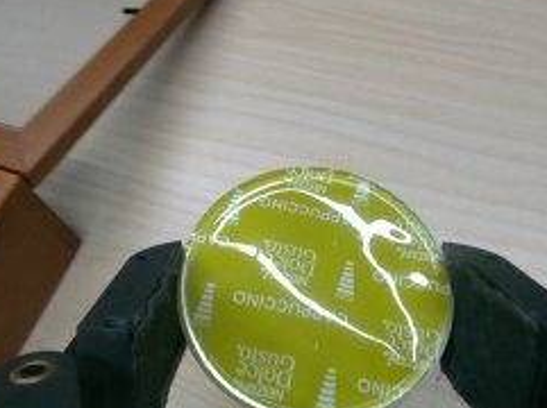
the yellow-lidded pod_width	5 cm
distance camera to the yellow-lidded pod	8 cm
